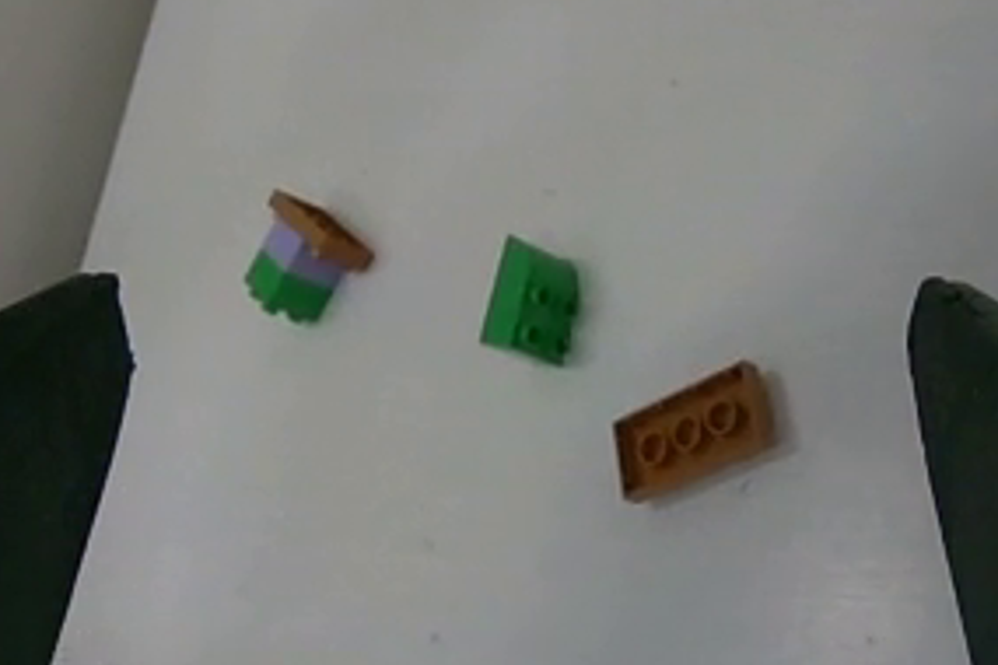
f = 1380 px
Input: To shift a zoomed-in viewing window from the orange-brown lego seen at x=702, y=428 over to the green lego seen at x=541, y=288, would the window move left or right?
Output: Left
Input: If you guide a person sharing the camera's view toward the orange-brown lego seen at x=702, y=428 by clock directions, with 12 straight ahead, is it closer to 3 o'clock or 9 o'clock?
Output: 3 o'clock
